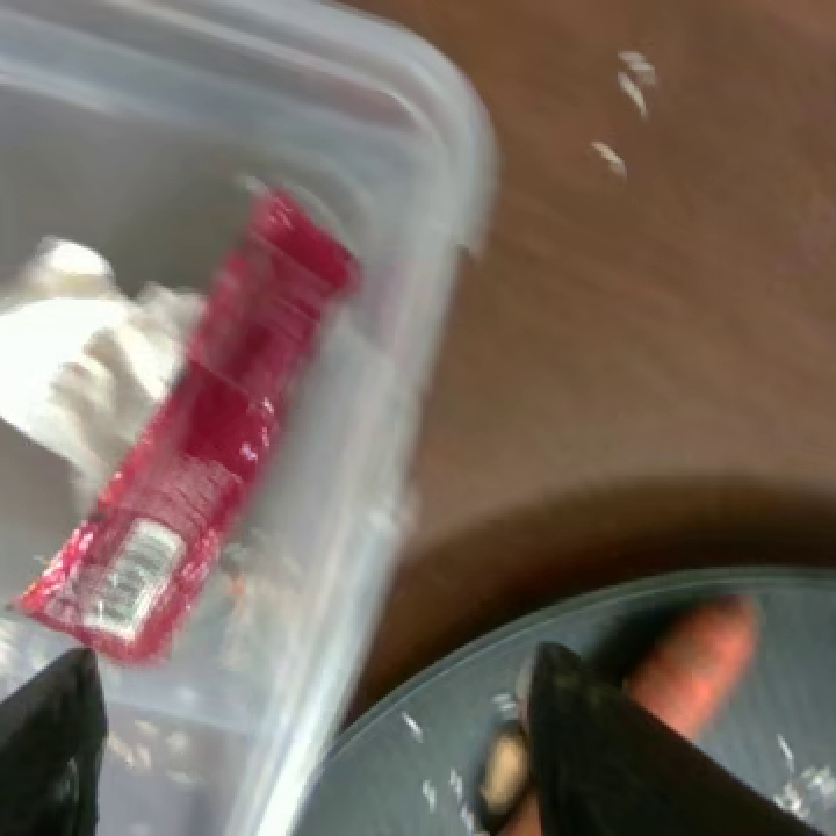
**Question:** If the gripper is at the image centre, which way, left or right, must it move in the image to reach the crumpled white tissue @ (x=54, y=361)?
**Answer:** left

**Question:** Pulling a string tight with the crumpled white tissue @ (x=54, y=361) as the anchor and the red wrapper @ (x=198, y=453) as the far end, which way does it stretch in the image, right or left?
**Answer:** right

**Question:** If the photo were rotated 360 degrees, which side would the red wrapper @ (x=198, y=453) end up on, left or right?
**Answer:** left

